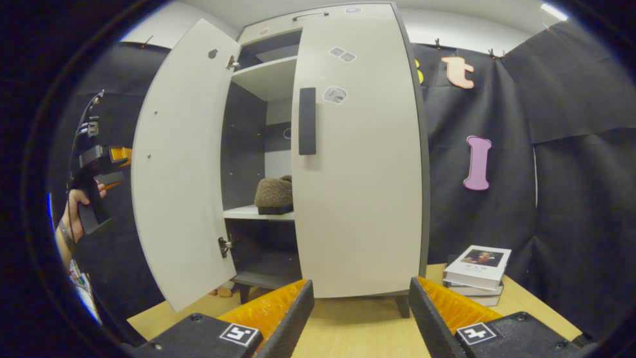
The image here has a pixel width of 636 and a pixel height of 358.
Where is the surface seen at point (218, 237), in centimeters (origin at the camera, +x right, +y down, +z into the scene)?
(-25.9, 15.5, 46.3)

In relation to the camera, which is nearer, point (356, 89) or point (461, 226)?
point (356, 89)

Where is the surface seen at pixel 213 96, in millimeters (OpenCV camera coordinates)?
(-290, -255, 465)

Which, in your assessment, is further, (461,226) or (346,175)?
(461,226)

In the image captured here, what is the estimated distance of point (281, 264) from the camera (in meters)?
0.560

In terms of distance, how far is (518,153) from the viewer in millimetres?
640

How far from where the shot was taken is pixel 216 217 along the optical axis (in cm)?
47.2

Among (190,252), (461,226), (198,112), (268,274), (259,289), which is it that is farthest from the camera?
(461,226)

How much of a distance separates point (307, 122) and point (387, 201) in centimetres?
22.6

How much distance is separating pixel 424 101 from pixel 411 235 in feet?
2.519

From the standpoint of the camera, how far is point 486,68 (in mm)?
693

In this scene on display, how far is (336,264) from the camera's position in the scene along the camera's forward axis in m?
0.368

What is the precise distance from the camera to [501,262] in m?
0.366

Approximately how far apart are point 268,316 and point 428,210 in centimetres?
37.5

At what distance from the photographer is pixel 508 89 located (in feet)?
2.091

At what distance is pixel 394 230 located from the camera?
1.201 ft

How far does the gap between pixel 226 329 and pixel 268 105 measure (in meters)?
0.833

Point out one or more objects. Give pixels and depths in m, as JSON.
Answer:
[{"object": "shoe cabinet", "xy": [264, 79], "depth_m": 0.576}, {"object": "bench", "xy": [356, 357], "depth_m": 0.257}]
